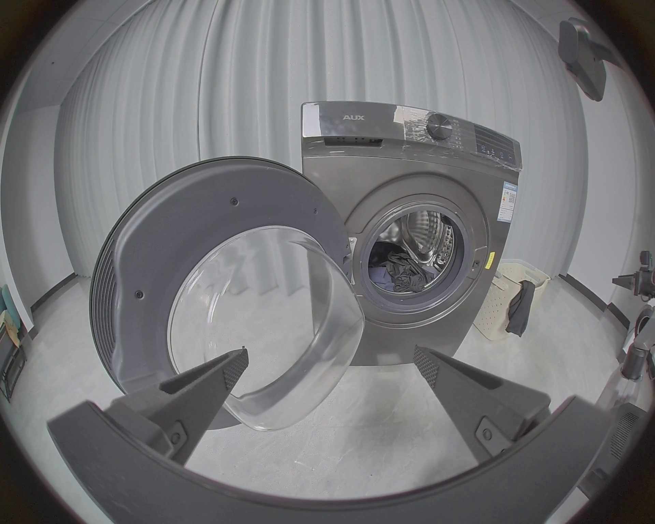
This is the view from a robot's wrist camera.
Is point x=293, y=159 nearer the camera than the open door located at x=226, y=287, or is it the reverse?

the open door located at x=226, y=287

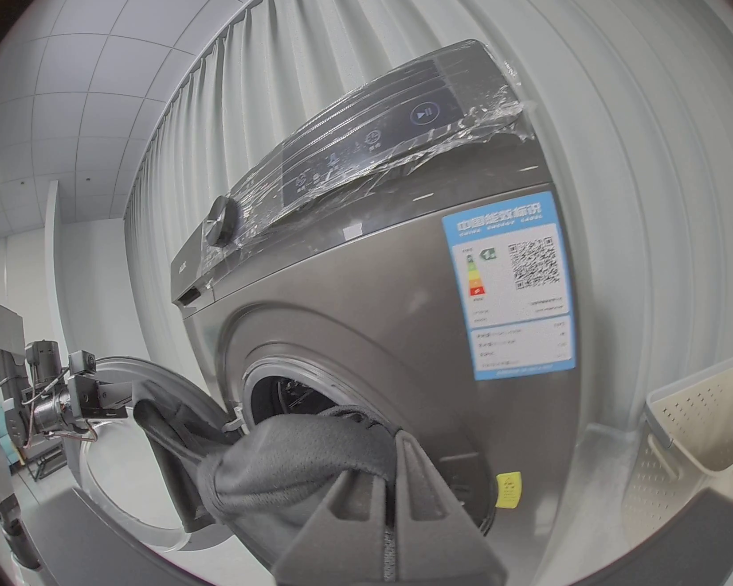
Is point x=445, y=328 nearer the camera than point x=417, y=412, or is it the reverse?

point x=445, y=328

